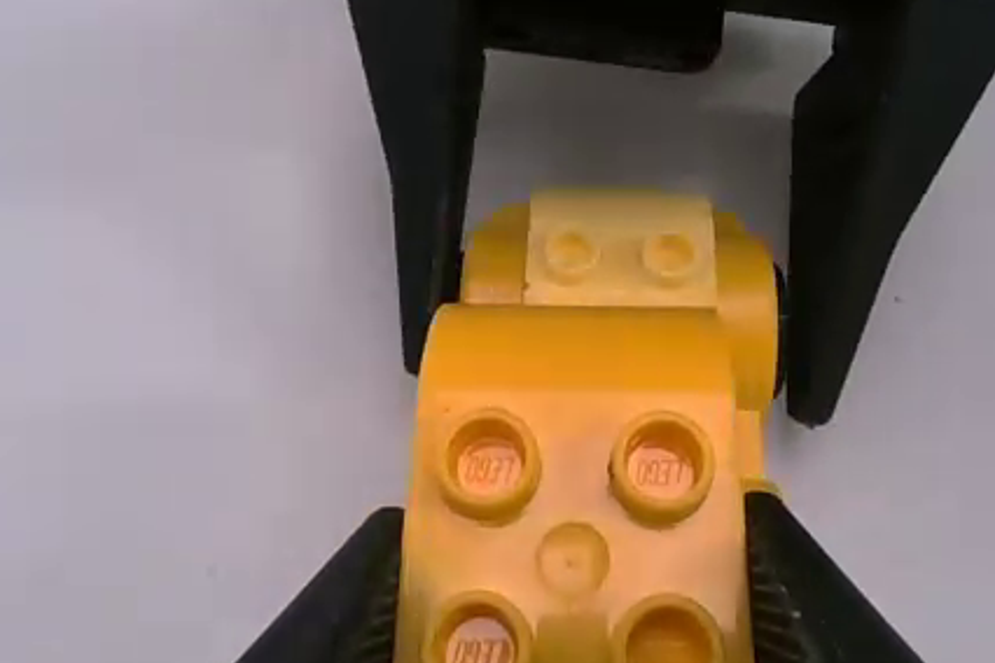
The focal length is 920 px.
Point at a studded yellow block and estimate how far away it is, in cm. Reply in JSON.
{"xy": [573, 591], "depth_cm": 8.4}
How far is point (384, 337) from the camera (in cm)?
18.8
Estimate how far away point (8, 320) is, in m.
0.190
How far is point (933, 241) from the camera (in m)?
0.201
